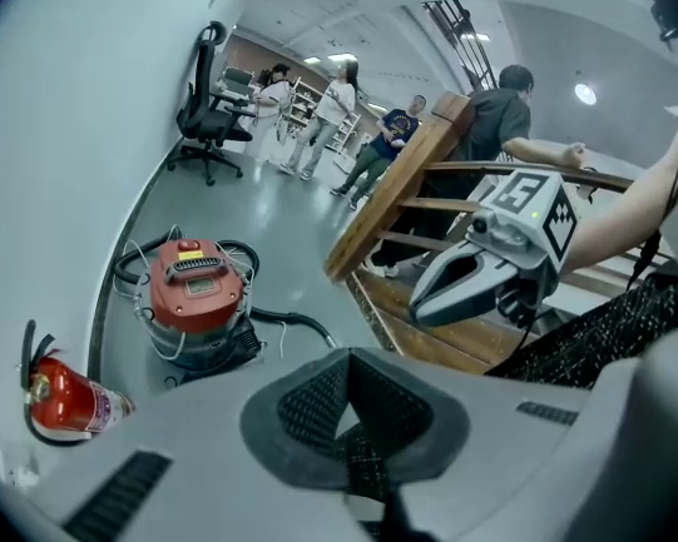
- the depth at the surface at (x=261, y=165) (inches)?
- 80.1 in.
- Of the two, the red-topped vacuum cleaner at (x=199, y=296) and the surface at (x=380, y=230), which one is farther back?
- The surface at (x=380, y=230).
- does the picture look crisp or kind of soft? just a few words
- a bit soft and grainy
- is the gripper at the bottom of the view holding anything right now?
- no, it doesn't look like it's holding anything.
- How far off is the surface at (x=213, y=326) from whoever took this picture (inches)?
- 14.8 in.
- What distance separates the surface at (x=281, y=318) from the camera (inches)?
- 34.9 in.
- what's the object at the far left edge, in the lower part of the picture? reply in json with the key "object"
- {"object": "fire extinguisher"}
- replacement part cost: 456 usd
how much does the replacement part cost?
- the replacement part costs 456 usd.
